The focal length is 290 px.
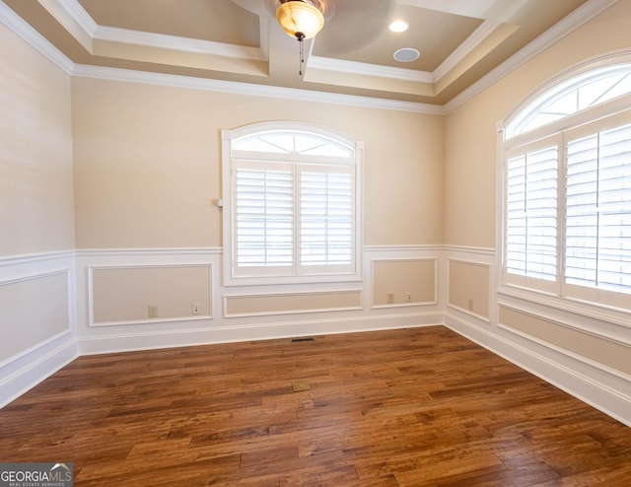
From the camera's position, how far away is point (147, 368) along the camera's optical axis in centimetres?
268

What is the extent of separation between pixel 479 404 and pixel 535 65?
9.45ft

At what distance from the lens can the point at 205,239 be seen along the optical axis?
323 cm

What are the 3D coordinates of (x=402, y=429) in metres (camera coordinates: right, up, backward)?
(0.56, -1.19, -1.85)

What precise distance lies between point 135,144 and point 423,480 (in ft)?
12.0

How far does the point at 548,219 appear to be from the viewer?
8.11ft

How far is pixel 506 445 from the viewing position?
1.72 meters

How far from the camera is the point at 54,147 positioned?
8.73 ft

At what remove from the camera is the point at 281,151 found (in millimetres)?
3400

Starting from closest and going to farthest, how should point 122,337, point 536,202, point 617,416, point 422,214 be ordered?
point 617,416 → point 536,202 → point 122,337 → point 422,214

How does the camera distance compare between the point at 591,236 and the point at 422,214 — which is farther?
the point at 422,214

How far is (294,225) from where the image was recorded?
11.2 ft

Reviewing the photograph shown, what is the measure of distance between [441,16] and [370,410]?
3.25m

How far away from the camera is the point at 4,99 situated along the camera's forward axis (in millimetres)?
2186

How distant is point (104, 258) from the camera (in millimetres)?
2992

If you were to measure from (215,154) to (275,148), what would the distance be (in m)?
0.68

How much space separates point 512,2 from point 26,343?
4.63 metres

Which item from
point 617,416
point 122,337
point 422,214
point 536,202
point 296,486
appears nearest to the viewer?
point 296,486

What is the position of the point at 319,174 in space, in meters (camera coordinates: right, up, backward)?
(0.05, 0.83, -3.49)

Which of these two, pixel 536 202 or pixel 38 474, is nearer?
pixel 38 474

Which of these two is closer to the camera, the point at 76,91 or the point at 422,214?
the point at 76,91

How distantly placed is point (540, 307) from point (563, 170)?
3.87ft

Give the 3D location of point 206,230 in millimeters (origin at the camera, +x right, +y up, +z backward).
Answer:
(-1219, 149, -3230)
